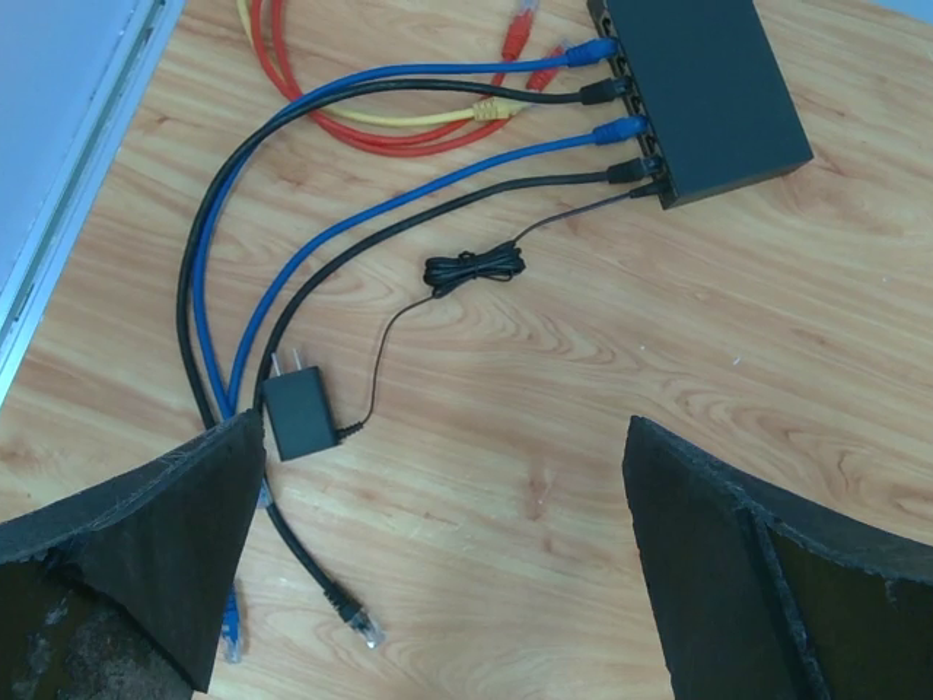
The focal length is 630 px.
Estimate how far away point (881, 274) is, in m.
0.433
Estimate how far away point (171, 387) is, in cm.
38.2
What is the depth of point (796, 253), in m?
0.430
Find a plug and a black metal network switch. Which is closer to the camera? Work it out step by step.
Plug: at (296, 400), depth: about 36.2 cm
Black metal network switch: at (696, 59), depth: about 41.5 cm
Depths: 36.2 < 41.5
Closer: plug
